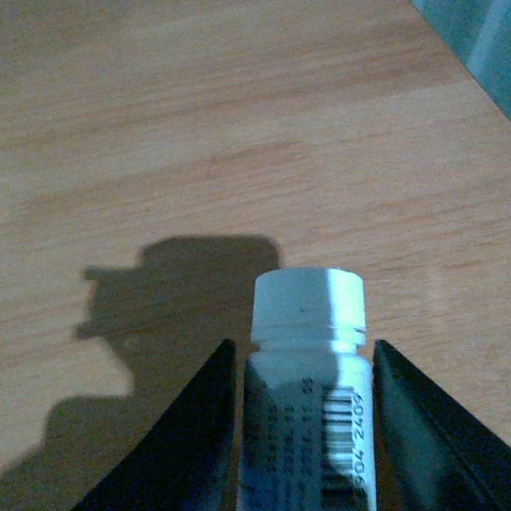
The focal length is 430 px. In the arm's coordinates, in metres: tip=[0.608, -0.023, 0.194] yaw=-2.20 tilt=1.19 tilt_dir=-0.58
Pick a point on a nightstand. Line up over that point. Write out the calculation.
Nightstand: pixel (247, 128)
Spot straight below the gripper: (300, 355)
Error right in the image ≈ -0.018 m
Error up in the image ≈ 0.105 m
Image right, in the arm's axes = (cos(yaw), sin(yaw)) = (cos(-2.20), sin(-2.20)) = (-0.589, -0.808)
Image up, in the arm's axes = (-sin(yaw), cos(yaw)) = (0.808, -0.589)
Move = error right * image right + error up * image up = -0.018 * (-0.589, -0.808) + 0.105 * (0.808, -0.589) = (0.095, -0.047) m
Goal = tip + move = (0.608, -0.023) + (0.095, -0.047) = (0.703, -0.070) m
Length of the move = sqrt(0.095^2 + (-0.047)^2) = 0.106 m
Lined up already (within 0.02 m)? 0.106 >= 0.02, so no
